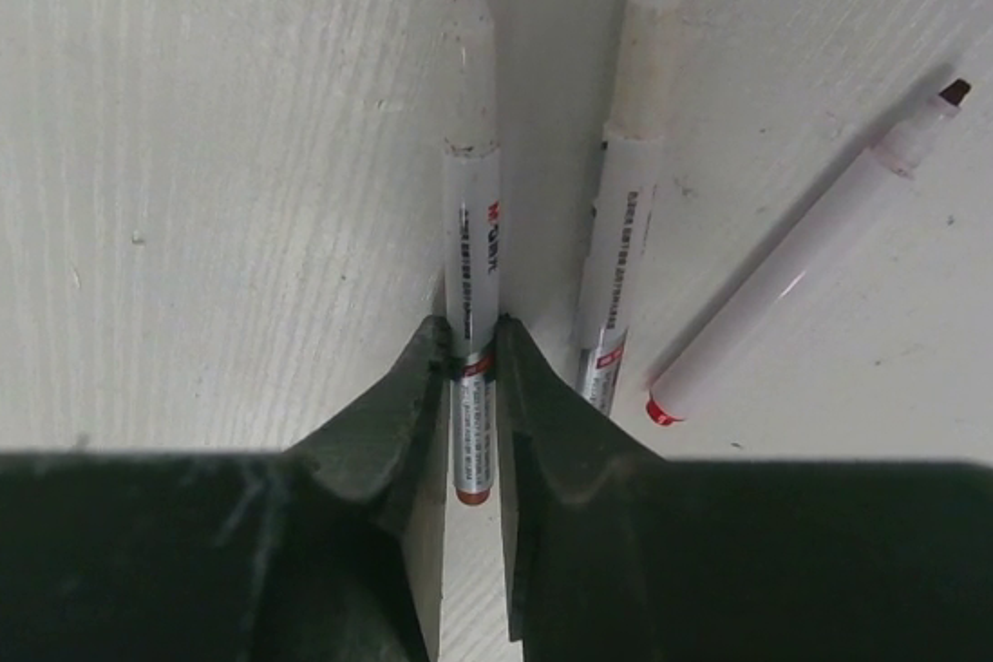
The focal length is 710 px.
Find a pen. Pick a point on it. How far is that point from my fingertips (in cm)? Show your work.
Where the fingertips would meet: pixel (475, 331), depth ≈ 14.9 cm
Pen: pixel (814, 246), depth ≈ 12.6 cm
Ahead = object depth - fingertip depth = 12.6 - 14.9 = -2.3 cm
Right of the fingertips ≈ 6.1 cm
Down from the fingertips ≈ -1.8 cm
Distance = √(ahead² + right² + down²) = √((-2.3)² + 6.1² + (-1.8)²) = 6.8 cm
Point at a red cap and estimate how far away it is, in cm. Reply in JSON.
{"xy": [662, 418], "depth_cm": 15.4}
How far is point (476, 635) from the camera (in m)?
0.24
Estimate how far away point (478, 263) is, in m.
0.13
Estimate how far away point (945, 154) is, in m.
0.12
